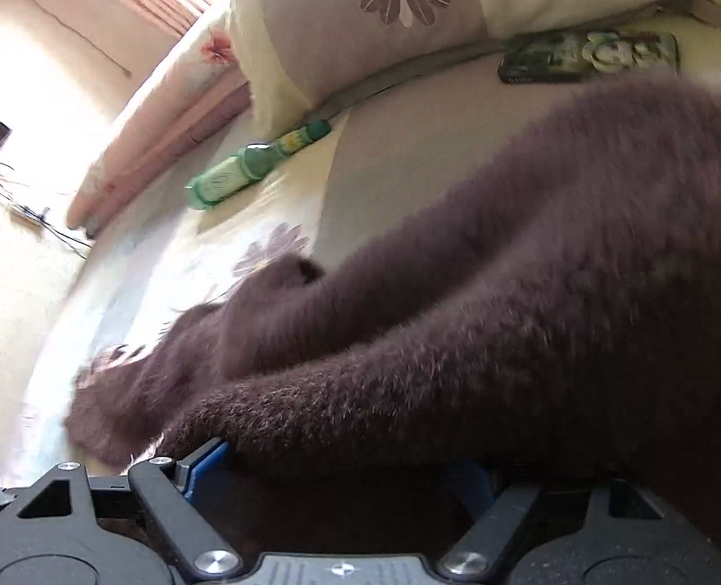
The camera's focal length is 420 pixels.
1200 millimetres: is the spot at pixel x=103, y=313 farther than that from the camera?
no
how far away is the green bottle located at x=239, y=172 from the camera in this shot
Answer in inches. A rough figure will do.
I'd say 20 inches.
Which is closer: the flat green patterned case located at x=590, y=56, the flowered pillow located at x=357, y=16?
That's the flat green patterned case.
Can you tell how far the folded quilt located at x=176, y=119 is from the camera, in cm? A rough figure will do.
80 centimetres from the camera.
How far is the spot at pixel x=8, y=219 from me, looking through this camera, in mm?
Maybe 1428 millimetres.
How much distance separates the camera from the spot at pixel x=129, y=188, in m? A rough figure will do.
The depth is 1.03 metres.
